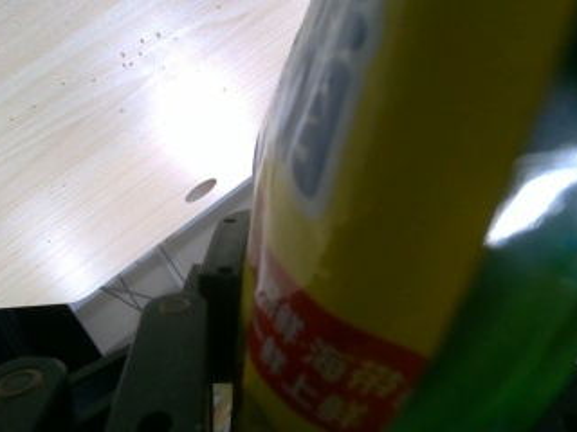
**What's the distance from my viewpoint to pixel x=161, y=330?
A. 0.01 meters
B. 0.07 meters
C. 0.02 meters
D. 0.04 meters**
B

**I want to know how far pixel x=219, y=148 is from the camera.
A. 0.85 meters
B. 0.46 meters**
B

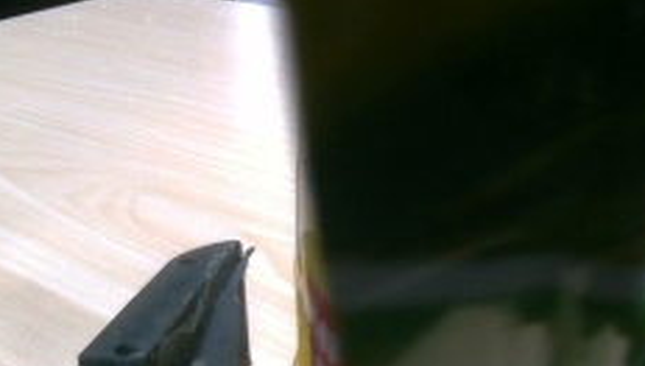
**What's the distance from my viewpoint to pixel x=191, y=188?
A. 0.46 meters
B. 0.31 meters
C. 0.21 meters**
B

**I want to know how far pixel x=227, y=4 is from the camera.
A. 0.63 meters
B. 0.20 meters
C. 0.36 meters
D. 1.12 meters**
A

